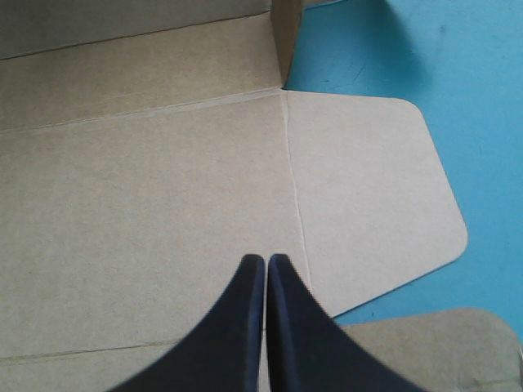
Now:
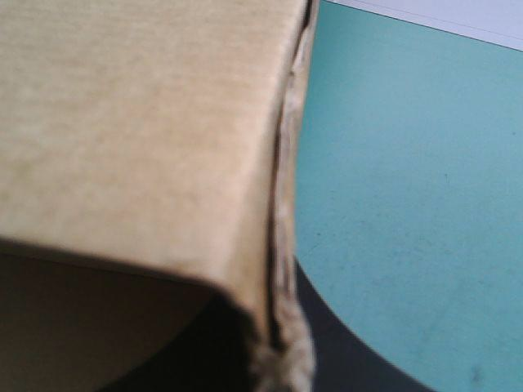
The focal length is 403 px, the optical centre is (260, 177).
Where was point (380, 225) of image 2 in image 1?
out of view
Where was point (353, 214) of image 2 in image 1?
out of view
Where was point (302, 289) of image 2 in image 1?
on the gripper
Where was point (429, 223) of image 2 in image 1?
out of view
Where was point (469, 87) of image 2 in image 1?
out of view
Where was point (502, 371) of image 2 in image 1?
[466, 24]
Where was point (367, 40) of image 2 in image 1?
out of view
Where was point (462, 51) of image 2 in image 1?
out of view
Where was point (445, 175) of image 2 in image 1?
out of view
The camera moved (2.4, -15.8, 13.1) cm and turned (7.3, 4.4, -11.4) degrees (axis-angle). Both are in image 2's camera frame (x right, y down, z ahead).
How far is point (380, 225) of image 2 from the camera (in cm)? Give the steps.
Match in image 1: out of view, so can't triangulate
Depth ≈ 28.3 cm
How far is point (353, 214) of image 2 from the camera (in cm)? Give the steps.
Match in image 1: out of view, so can't triangulate
Depth ≈ 28.8 cm
